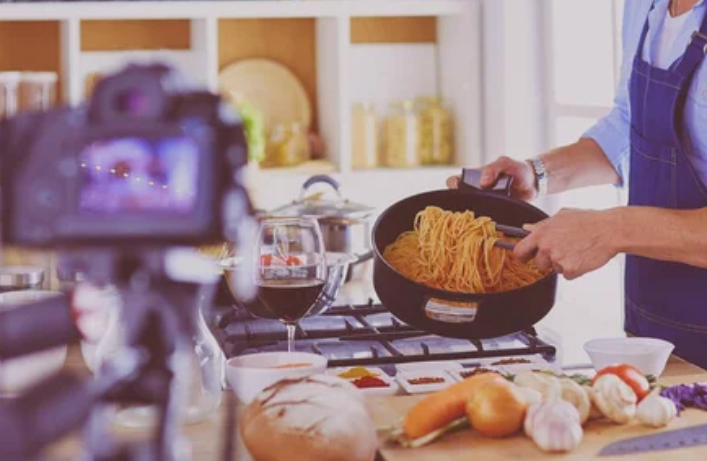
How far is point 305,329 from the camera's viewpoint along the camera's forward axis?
2.11 m

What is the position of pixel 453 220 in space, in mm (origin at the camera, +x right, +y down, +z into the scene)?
(163, -16, 2138)

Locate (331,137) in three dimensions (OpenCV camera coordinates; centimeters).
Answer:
(-8, -34, 480)

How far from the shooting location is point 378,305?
7.58ft

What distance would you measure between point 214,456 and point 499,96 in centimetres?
332

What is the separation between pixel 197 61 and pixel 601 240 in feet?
9.65

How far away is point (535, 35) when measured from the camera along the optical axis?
15.1ft

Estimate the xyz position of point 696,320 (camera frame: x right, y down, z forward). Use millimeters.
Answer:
(579, 151, 2205)

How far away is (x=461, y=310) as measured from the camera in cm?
191

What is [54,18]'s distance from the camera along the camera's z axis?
4.57 meters

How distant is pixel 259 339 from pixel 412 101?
3.03 m

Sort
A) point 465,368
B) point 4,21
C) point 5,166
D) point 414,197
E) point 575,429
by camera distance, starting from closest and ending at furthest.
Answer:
1. point 5,166
2. point 575,429
3. point 465,368
4. point 414,197
5. point 4,21

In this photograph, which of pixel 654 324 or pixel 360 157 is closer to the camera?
pixel 654 324

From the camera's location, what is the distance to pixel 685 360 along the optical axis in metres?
2.05

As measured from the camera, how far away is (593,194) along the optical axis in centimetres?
431

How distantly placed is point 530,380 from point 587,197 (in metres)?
2.91

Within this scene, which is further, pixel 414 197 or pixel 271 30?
pixel 271 30

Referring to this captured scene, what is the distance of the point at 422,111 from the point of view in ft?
16.4

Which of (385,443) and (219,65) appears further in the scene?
(219,65)

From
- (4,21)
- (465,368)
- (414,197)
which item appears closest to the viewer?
(465,368)

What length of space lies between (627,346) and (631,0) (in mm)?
1055

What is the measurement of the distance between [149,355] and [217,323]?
1447mm

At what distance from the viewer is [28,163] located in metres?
0.76
